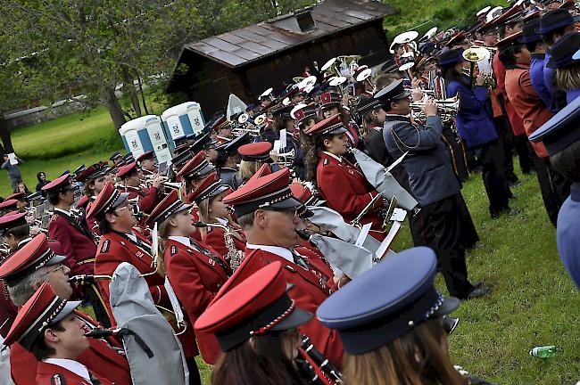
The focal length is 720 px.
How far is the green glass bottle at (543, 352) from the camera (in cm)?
596.5
